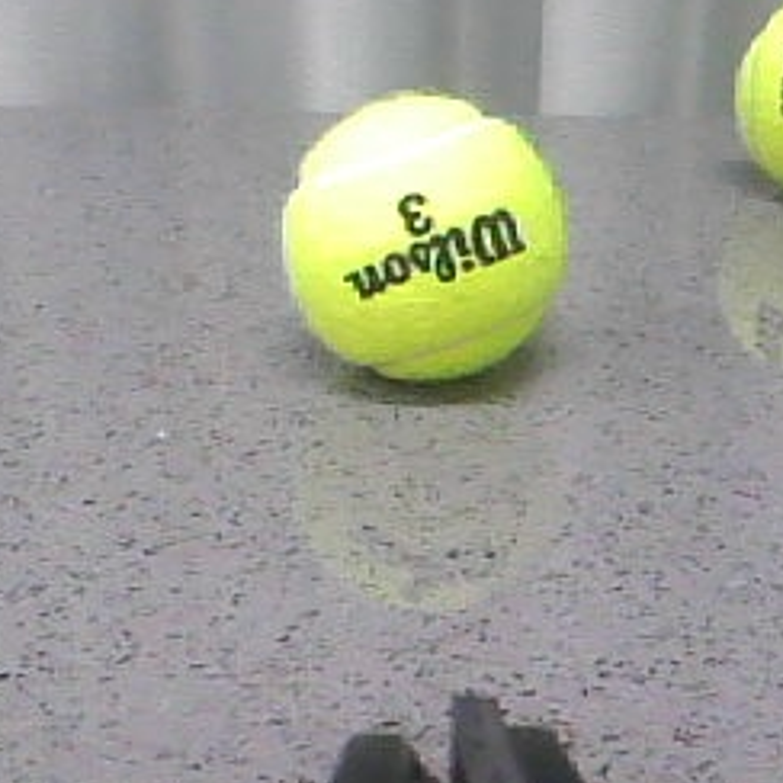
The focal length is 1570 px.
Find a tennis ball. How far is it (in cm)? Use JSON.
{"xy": [418, 239], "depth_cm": 35.2}
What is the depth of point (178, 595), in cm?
29.4
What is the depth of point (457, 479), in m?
0.34
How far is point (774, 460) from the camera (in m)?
0.35
